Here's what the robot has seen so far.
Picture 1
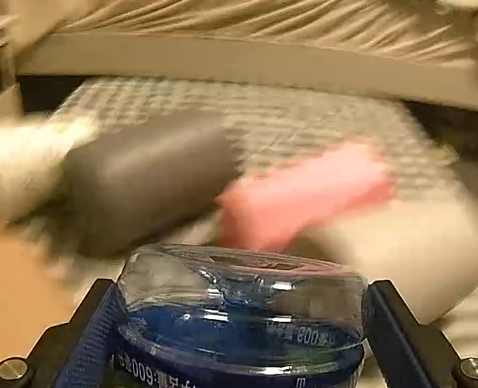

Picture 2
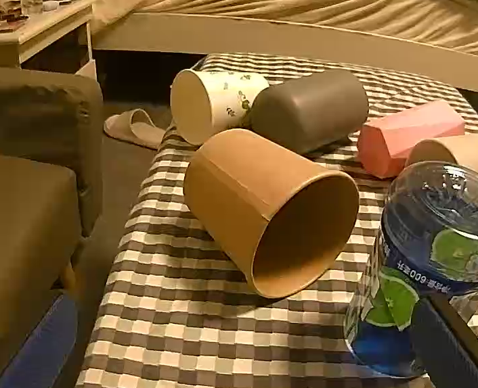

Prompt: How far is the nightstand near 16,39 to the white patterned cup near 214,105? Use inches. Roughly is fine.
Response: about 28 inches

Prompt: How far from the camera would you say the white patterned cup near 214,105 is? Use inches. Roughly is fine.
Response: about 14 inches

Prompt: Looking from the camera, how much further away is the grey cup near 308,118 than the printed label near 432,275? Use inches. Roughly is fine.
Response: about 7 inches

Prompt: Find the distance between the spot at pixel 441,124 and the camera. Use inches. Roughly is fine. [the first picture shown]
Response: about 60 inches

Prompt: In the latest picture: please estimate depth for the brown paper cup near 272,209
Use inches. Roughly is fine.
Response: about 8 inches

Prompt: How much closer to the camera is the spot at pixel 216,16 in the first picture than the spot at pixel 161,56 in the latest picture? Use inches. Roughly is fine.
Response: 19 inches

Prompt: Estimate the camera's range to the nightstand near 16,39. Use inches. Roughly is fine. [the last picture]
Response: about 32 inches

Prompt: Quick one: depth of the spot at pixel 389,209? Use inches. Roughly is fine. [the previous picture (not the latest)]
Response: about 8 inches

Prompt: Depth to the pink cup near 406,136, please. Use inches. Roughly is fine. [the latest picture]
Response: about 13 inches

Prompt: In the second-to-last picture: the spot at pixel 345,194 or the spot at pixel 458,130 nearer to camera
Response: the spot at pixel 345,194

